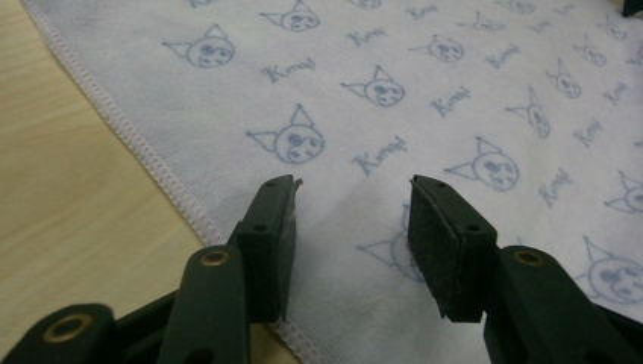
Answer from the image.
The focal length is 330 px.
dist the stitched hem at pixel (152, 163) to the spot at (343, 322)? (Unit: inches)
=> The distance is about 3.3 inches.
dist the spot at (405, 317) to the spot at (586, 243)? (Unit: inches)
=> The distance is about 4.1 inches.
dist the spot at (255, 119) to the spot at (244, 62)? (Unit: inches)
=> The distance is about 1.5 inches.
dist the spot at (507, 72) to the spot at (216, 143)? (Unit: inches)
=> The distance is about 7.2 inches.
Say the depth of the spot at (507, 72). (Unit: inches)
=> The spot at (507, 72) sits about 7.8 inches away.
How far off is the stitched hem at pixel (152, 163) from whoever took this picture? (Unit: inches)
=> 4.6 inches from the camera.
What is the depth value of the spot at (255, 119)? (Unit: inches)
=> 4.9 inches, roughly.
